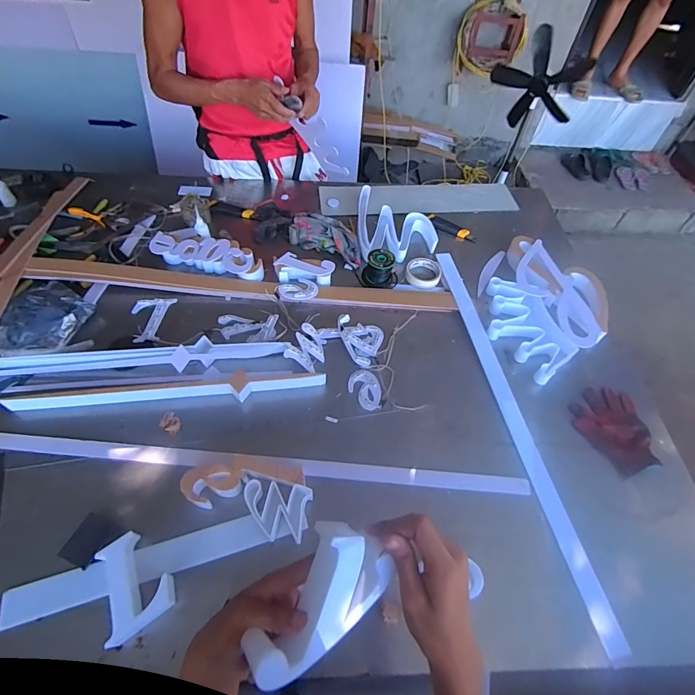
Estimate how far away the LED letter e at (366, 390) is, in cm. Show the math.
Endpoints: (365, 369), (365, 410)
Physical size ≈ 8.6 cm
Size in the image = 410 − 369 = 41 px
Focal length ≈ 400 px
Depth = focal length × physical size / size in the image = 400 × 8.6 / 41 = 83.9 cm
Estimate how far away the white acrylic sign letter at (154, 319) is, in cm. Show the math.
Endpoints: (136, 302), (176, 302)
Physical size ≈ 9.2 cm
Size in the image = 176 − 136 = 40 px
Depth = focal length × physical size / size in the image = 400 × 9.2 / 40 = 92.0 cm
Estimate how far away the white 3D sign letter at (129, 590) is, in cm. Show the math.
Endpoints: (129, 531), (129, 639)
Physical size ≈ 16.4 cm
Size in the image = 639 − 531 = 108 px
Depth = focal length × physical size / size in the image = 400 × 16.4 / 108 = 60.7 cm
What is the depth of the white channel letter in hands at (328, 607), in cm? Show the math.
Endpoints: (365, 534), (263, 691)
Physical size ≈ 15.3 cm
Size in the image = √((365 − 263)² + (691 − 534)²) = 187 px
Depth = focal length × physical size / size in the image = 400 × 15.3 / 187 = 32.7 cm
